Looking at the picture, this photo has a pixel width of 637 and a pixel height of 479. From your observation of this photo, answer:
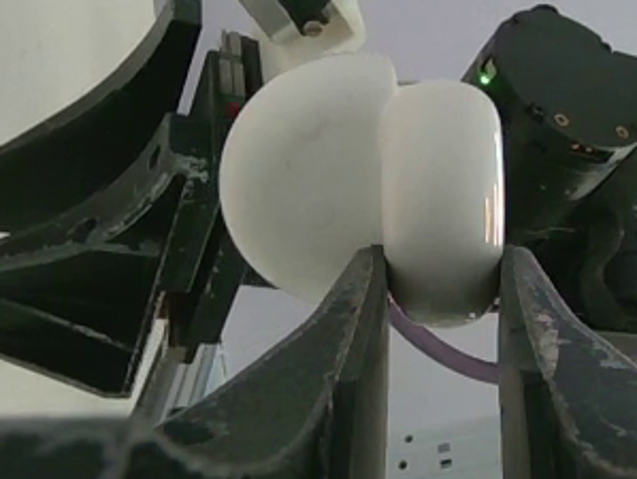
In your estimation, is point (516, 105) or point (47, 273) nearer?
point (516, 105)

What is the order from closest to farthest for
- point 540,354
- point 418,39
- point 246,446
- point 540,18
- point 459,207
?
point 246,446
point 540,354
point 459,207
point 540,18
point 418,39

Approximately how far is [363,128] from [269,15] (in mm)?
95

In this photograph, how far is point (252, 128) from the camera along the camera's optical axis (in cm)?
14.6

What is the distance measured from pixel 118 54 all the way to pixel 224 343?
41.3 cm

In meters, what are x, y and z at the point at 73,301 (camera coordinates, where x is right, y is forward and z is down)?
(-0.074, 0.272, 0.018)

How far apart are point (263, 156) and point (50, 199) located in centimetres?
18.4

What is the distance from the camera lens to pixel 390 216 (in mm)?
133

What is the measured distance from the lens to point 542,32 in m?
0.25

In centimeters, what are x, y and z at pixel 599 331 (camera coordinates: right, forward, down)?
(10.2, 29.6, 3.4)

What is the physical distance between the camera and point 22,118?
431 mm

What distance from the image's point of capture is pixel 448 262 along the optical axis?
130 millimetres

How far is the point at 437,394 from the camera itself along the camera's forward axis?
92.4 centimetres

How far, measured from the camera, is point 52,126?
293 millimetres

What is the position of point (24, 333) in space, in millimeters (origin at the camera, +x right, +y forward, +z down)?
(-90, 281, 28)

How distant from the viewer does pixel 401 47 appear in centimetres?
79.3

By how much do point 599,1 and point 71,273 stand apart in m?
0.66

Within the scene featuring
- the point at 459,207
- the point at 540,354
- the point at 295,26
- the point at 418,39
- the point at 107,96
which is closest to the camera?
the point at 540,354

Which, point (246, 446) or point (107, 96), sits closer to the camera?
point (246, 446)

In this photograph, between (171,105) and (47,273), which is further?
(171,105)

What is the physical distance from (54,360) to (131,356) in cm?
2.4

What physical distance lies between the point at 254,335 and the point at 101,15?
1.476 ft

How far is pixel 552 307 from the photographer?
0.356ft
